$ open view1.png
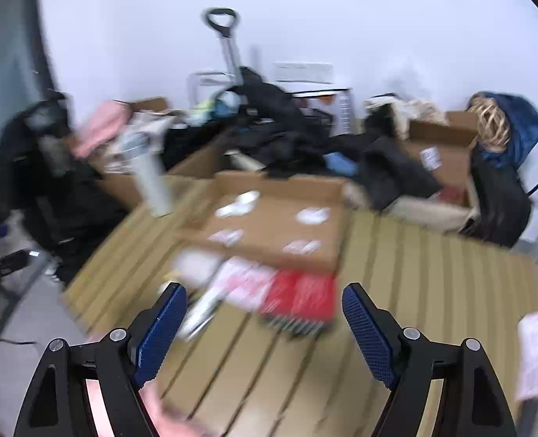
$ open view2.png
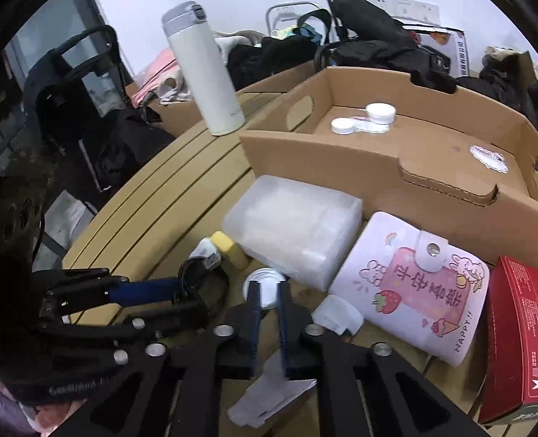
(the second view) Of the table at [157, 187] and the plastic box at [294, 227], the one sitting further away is the table.
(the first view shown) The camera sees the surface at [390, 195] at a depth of 50.5 cm.
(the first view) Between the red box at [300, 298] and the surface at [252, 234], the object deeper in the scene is the surface at [252, 234].
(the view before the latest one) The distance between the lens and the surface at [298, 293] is 35.1 cm.
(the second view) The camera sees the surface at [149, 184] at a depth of 30.6 cm.
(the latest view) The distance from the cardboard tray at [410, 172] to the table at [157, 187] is 30.6 cm.
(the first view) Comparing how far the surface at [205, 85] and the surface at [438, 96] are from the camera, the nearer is the surface at [438, 96].
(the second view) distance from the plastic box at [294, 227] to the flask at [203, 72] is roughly 26.6 cm
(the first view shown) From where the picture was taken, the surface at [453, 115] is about 59.8 cm away.
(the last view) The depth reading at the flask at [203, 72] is 25.4 cm.
